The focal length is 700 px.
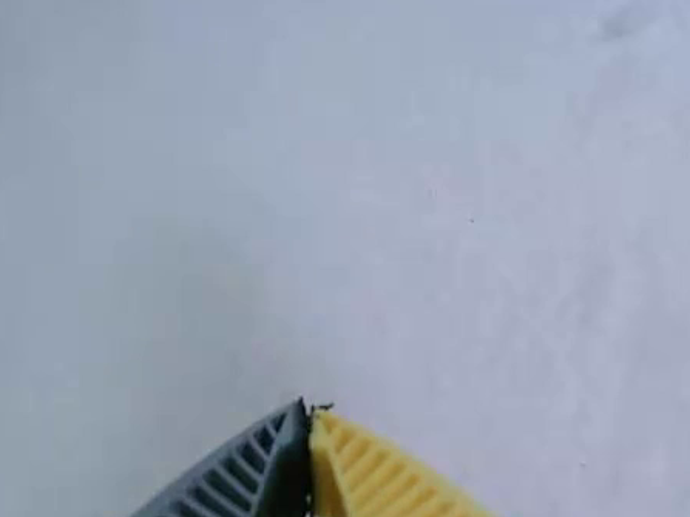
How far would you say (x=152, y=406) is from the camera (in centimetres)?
22.2

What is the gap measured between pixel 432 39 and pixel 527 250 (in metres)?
0.11

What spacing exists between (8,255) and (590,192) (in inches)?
8.52

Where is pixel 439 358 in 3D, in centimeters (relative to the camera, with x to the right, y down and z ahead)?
(2.8, 3.0, 20.6)

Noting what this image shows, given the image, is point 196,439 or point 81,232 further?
point 81,232

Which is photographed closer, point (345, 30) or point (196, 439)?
point (196, 439)

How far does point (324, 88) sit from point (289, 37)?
0.126ft

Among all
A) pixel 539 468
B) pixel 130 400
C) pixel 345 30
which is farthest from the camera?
pixel 345 30

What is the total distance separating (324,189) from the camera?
0.830ft

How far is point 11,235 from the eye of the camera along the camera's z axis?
0.918 feet

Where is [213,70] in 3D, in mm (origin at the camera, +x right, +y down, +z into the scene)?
(-56, -81, 304)

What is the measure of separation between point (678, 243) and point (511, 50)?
0.10m

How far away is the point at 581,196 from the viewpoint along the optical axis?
0.736ft

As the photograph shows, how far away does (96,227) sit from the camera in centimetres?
27.1

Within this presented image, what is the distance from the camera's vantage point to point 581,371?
193mm

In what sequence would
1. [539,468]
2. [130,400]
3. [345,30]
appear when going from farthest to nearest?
[345,30]
[130,400]
[539,468]

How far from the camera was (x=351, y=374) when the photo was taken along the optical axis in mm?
211

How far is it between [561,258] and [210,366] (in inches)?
4.57

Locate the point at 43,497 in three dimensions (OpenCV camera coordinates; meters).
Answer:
(-0.093, 0.074, 0.214)

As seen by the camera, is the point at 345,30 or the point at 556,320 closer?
the point at 556,320

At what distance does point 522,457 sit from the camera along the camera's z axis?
0.606 ft

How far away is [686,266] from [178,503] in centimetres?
16.4

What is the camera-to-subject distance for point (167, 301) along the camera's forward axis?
243mm
